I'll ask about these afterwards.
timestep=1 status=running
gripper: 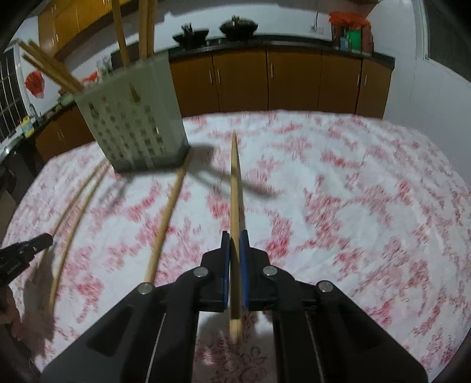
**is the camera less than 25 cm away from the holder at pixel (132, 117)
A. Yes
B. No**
A

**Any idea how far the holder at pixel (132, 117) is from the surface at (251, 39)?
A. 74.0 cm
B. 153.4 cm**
B

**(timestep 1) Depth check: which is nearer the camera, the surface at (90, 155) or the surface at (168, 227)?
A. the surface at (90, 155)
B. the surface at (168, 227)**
B

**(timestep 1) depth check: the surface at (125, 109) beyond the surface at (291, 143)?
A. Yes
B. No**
B

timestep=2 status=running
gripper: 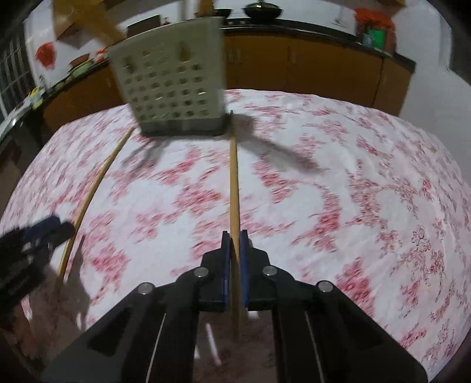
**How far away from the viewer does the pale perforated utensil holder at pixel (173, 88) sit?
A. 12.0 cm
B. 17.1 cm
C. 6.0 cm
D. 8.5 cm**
B

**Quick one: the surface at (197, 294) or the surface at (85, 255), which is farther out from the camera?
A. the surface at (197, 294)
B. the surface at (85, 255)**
B

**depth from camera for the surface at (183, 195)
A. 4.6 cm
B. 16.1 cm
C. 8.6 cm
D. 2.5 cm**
B

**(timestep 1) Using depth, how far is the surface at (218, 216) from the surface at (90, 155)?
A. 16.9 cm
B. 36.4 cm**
B

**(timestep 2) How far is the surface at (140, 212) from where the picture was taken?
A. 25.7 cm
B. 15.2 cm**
B

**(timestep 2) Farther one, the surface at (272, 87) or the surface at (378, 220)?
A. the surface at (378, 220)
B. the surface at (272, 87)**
B

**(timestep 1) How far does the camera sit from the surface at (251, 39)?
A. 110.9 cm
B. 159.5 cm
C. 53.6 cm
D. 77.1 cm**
A

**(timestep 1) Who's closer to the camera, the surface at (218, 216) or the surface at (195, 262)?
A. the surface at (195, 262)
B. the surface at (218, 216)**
A

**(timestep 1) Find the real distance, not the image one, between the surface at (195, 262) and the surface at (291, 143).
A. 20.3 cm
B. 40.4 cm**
A

